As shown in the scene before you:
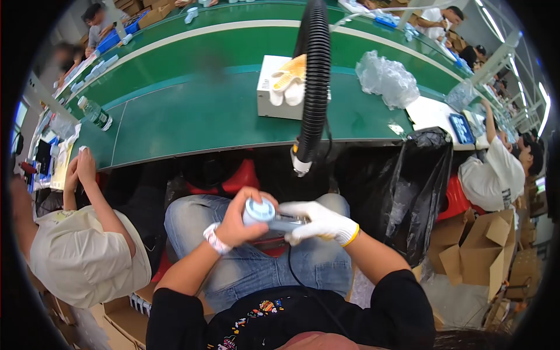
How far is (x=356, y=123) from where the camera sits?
0.461m

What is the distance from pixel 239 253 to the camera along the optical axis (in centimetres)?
46.8

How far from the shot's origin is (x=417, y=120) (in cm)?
50.0

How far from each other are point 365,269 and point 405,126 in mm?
476

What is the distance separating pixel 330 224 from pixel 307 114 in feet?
0.826

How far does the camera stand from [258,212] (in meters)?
0.319

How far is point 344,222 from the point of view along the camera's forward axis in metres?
0.374

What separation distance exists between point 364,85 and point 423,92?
687 millimetres

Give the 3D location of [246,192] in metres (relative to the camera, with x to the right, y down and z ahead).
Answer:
(-0.074, 0.029, 0.330)

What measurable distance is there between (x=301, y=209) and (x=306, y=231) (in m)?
0.055

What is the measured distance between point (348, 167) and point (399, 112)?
467mm

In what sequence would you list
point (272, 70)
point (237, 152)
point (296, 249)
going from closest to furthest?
point (272, 70) < point (296, 249) < point (237, 152)

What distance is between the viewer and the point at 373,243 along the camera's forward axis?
1.154 feet

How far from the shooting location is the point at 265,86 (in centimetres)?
34.0

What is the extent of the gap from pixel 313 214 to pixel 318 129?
0.748 feet

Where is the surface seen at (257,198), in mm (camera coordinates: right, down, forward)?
(-53, 40, 331)

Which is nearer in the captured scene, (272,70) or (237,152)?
(272,70)

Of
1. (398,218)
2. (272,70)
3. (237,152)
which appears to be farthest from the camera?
(398,218)

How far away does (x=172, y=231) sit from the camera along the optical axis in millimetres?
394

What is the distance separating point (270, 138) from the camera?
0.436 metres

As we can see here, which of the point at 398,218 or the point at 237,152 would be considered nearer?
the point at 237,152

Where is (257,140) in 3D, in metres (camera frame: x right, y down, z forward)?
(-0.070, -0.088, 0.429)

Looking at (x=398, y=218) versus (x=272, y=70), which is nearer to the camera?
(x=272, y=70)
